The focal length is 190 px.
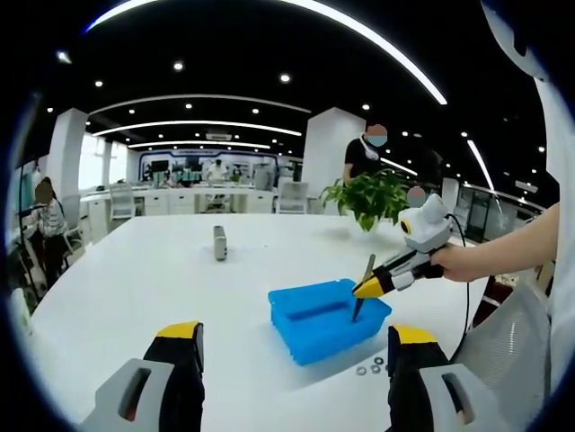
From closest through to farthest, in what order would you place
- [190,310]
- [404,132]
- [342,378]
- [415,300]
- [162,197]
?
1. [342,378]
2. [190,310]
3. [415,300]
4. [162,197]
5. [404,132]

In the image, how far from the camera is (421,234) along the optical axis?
23.0 cm

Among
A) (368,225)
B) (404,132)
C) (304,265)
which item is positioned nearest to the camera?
(304,265)

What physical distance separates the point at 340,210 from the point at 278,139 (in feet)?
16.325

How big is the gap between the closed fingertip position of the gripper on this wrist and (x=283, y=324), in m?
0.129

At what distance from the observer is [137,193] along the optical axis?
193.5 cm

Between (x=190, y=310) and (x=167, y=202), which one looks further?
(x=167, y=202)

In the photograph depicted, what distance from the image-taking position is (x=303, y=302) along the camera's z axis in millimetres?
313

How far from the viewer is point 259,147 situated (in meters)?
5.018

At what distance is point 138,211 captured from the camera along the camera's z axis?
201.3 cm

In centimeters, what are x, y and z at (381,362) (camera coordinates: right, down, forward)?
(12.2, 18.5, 21.1)

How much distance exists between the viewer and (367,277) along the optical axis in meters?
0.285

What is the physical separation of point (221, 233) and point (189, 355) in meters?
0.463

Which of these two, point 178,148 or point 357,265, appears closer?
point 357,265

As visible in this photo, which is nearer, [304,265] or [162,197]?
[304,265]

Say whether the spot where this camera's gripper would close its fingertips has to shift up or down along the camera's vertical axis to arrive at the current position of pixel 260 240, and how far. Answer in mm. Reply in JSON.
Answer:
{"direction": "up", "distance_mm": 38}

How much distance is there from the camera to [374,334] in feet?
0.873

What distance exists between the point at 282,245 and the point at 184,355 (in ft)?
1.971

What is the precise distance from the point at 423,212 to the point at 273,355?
0.963 ft

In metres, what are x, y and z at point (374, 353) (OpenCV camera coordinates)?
(0.116, 0.179, 0.231)

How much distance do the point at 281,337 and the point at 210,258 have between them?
327 millimetres

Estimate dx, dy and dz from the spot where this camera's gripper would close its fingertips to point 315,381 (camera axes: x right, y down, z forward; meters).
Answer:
(0.019, 0.123, 0.070)

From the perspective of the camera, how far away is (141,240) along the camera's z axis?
1.682 ft

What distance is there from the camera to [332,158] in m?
2.995

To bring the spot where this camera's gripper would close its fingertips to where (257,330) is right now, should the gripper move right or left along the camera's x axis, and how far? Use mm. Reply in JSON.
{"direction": "left", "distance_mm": 66}

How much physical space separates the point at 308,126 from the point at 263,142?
1.847 meters

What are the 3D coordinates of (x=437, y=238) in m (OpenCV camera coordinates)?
(0.202, 0.004, 0.220)
